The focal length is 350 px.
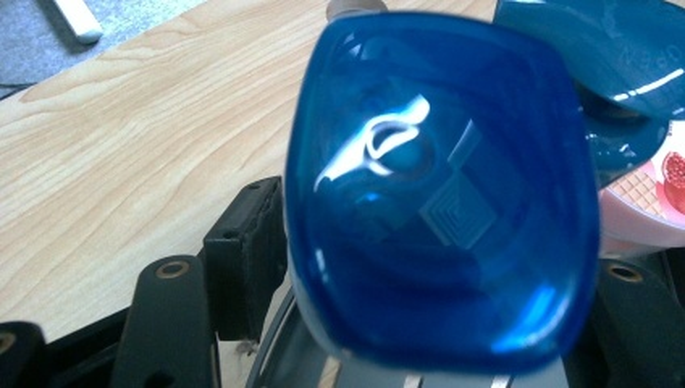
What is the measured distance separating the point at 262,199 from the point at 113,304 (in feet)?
0.477

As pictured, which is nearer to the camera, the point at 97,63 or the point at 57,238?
the point at 57,238

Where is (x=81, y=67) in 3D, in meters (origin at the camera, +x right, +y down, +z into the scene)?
(-0.188, -0.092, 0.250)

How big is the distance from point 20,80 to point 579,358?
138.5 centimetres

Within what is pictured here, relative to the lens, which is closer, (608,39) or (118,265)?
(608,39)

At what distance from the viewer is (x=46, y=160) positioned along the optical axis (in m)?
0.219

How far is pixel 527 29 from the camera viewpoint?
7.2cm

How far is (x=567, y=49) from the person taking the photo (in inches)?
2.79

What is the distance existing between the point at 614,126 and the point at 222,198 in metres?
0.191

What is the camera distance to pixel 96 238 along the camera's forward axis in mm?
201

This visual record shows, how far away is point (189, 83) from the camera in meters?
0.246

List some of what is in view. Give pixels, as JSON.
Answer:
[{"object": "glossy blue cap", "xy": [437, 194]}]

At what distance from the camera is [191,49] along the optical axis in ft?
0.849

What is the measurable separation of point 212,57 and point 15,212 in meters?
0.157

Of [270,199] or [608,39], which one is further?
[270,199]

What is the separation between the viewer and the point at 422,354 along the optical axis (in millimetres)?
75

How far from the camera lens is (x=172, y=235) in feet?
0.665

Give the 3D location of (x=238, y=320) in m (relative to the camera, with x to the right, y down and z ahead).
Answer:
(-0.024, 0.029, 0.081)
